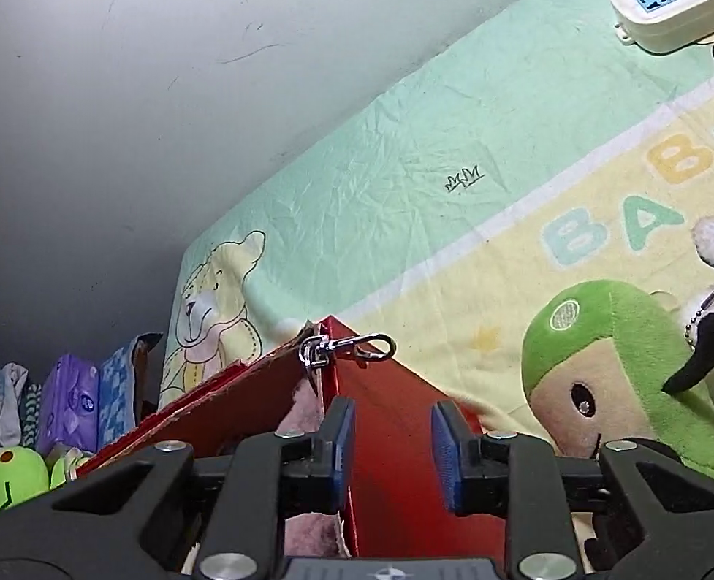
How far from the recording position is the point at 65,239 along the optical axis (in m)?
0.662

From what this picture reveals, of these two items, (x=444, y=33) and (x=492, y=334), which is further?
(x=444, y=33)

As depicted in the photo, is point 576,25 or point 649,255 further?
point 576,25

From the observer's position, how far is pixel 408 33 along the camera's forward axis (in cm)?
51.0

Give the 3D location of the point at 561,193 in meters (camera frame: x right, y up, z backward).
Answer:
(0.132, 0.063, -0.332)

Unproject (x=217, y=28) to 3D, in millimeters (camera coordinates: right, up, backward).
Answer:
(-142, 258, -486)

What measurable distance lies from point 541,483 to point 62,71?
0.602 m

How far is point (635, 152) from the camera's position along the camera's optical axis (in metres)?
0.306

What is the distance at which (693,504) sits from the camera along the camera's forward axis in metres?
0.067

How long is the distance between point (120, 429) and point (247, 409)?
1.416 ft

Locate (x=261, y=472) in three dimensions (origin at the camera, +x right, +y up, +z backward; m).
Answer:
(-0.015, -0.029, -0.082)

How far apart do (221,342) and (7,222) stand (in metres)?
0.398

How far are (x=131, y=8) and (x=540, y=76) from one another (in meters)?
0.392

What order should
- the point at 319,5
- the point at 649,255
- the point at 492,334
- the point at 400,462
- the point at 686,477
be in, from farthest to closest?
the point at 319,5 → the point at 492,334 → the point at 649,255 → the point at 400,462 → the point at 686,477

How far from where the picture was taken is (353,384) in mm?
202

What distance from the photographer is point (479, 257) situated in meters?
0.354

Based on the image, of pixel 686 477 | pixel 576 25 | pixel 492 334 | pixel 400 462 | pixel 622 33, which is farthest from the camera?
pixel 576 25

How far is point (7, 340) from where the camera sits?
0.799 metres

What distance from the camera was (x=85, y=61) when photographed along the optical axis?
0.489m

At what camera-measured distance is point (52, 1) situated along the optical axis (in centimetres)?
43.2

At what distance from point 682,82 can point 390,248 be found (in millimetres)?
250

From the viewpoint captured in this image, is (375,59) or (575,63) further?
(375,59)

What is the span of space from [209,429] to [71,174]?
476 millimetres
